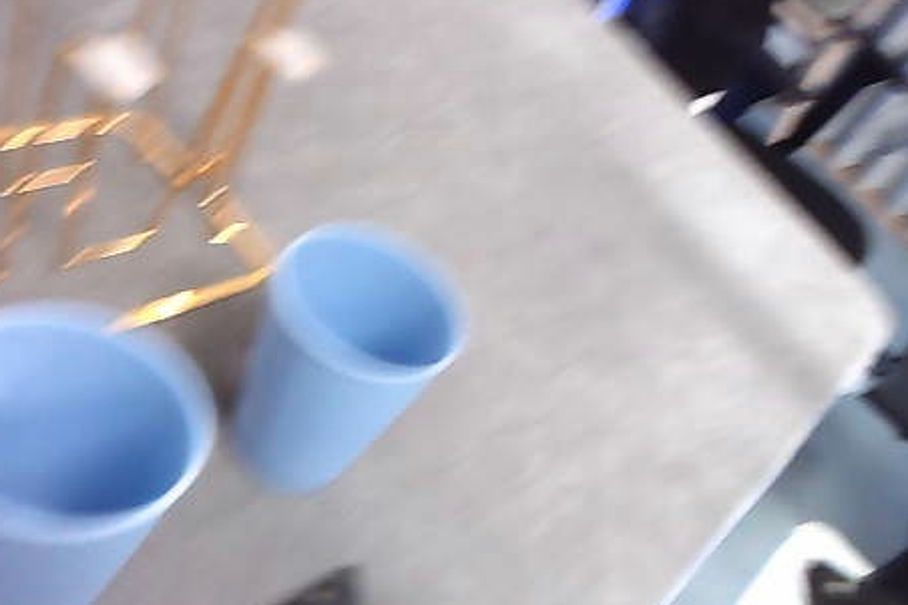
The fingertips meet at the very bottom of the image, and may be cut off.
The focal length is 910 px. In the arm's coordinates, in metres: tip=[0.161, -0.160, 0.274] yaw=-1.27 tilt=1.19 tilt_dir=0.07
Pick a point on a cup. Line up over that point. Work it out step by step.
Cup: at (362, 322)
Going straight down, the gripper lands: below the image
Gap right in the image ≈ -0.009 m
Gap up in the image ≈ 0.255 m
Image right, in the arm's axes = (cos(yaw), sin(yaw)) = (cos(-1.27), sin(-1.27)) = (0.296, -0.955)
Image up, in the arm's axes = (-sin(yaw), cos(yaw)) = (0.955, 0.296)
Move = gap right × image right + gap up × image up = -0.009 × (0.296, -0.955) + 0.255 × (0.955, 0.296) = (0.241, 0.084) m
Goal = tip + move = (0.161, -0.160) + (0.241, 0.084) = (0.402, -0.076) m
Length of the move = √(0.241² + 0.084²) = 0.255 m
Lined up before moving (within 0.02 m)? 0.255 ≥ 0.02, so no
